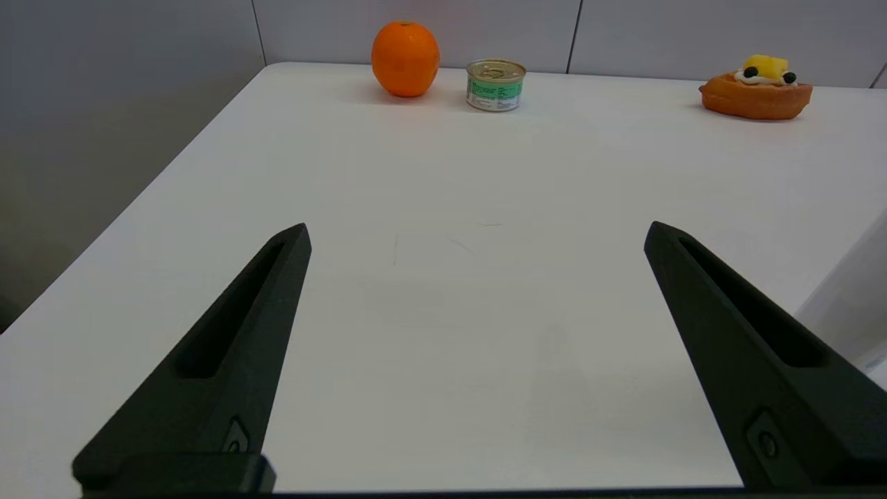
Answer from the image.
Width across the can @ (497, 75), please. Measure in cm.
6 cm.
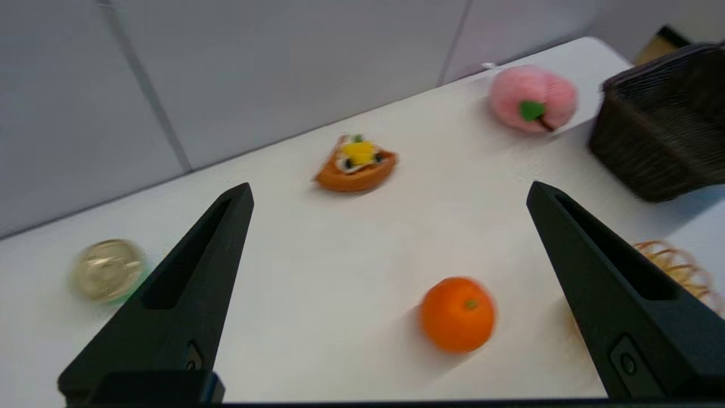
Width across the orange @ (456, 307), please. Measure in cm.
7 cm.
